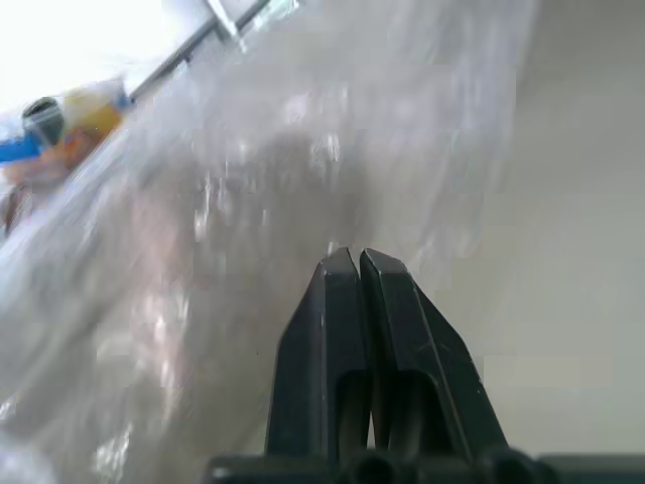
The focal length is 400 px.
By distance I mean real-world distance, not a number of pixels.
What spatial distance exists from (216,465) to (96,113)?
439 mm

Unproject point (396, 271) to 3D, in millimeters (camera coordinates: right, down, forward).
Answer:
(15, 6, 79)

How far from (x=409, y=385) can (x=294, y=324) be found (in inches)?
0.85

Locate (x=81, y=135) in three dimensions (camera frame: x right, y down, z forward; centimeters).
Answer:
(-23.7, -10.6, 38.4)

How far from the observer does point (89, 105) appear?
0.39 m

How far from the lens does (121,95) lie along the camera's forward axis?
42.7cm

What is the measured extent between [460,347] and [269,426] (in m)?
0.03

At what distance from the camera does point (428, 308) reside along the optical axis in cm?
7.2

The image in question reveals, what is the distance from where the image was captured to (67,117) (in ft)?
1.21

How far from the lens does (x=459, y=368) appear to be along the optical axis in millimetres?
63

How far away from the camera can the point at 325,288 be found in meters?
0.07

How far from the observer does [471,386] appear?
0.06 m

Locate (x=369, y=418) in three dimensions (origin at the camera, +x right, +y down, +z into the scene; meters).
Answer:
(0.008, 0.030, 0.068)

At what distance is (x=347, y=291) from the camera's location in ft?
0.24

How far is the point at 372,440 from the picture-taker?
69mm
